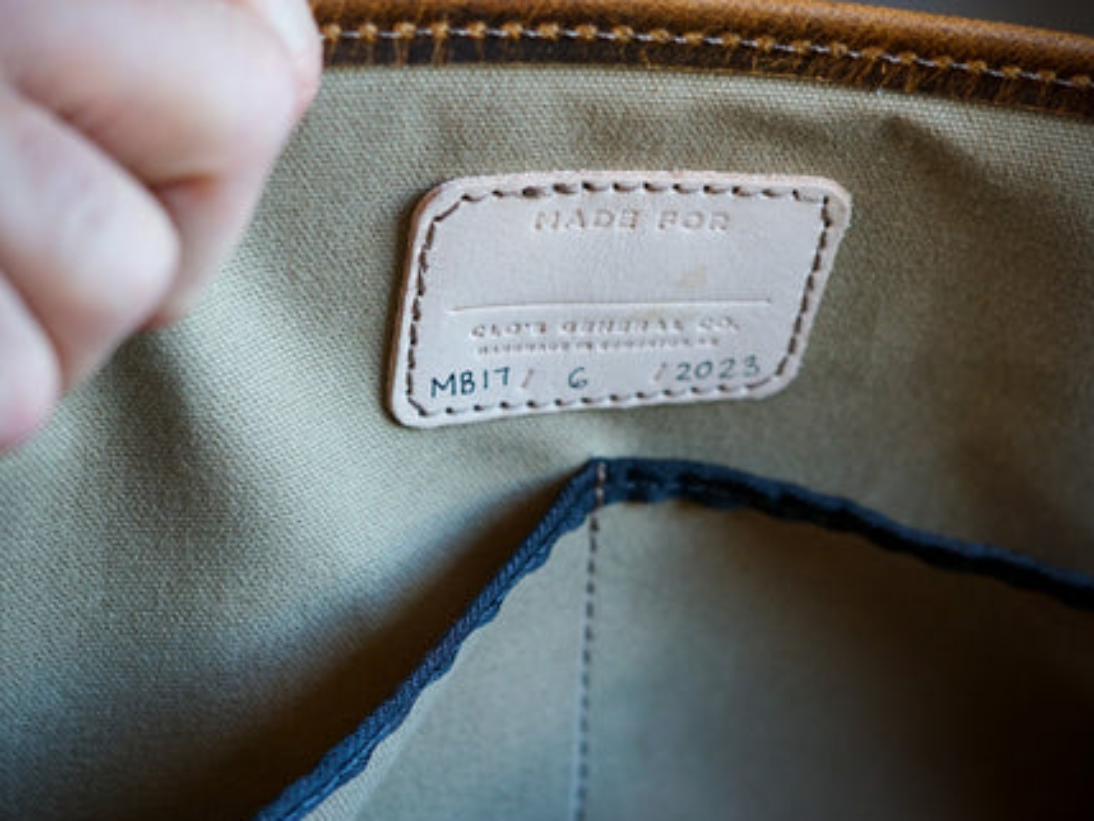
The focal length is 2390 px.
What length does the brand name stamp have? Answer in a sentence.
My estimate is 6.2 centimetres.
